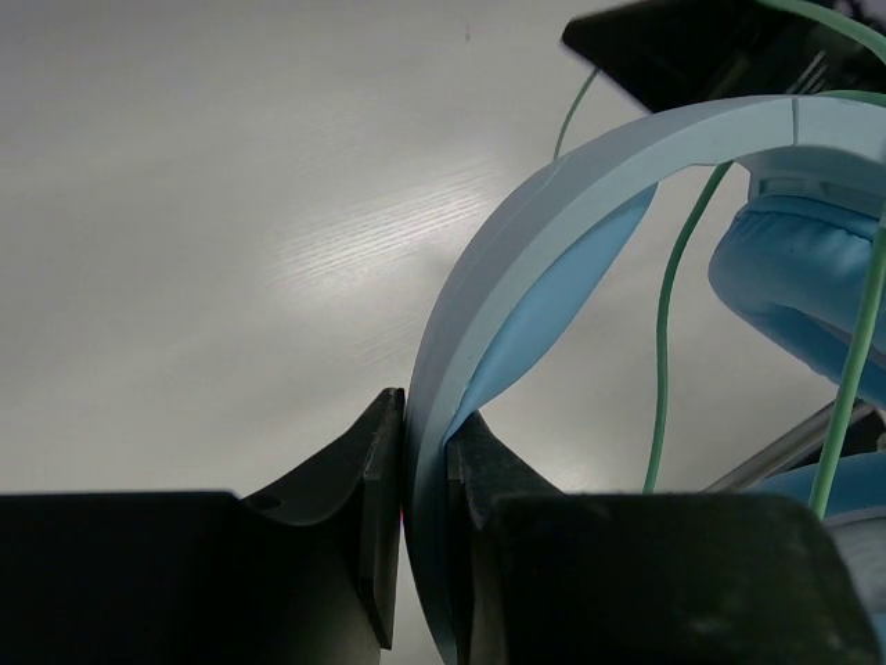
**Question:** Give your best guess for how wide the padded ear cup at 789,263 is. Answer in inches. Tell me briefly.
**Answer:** Somewhere near 1.5 inches.

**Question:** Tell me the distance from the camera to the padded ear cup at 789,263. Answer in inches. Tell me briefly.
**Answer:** Somewhere near 5.4 inches.

